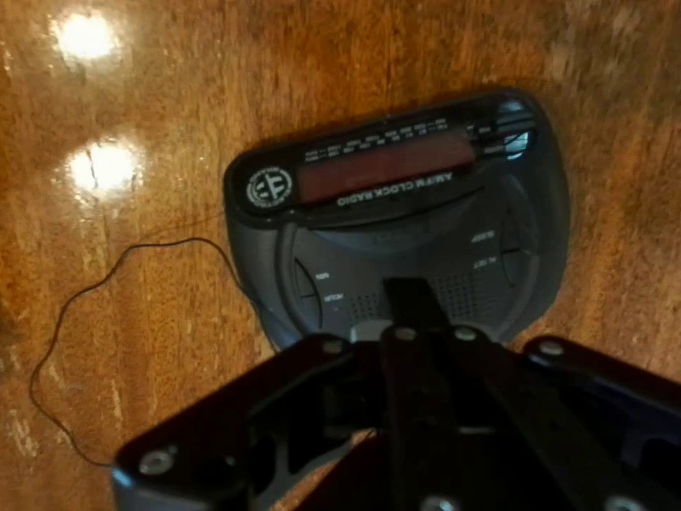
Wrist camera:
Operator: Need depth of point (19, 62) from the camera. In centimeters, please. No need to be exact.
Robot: 21
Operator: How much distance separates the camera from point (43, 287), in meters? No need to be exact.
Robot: 0.25
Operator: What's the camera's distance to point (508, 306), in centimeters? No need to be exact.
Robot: 21
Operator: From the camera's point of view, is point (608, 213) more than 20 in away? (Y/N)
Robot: N.
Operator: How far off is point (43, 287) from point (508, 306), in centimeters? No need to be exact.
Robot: 22
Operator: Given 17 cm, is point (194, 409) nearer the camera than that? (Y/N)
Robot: Y.
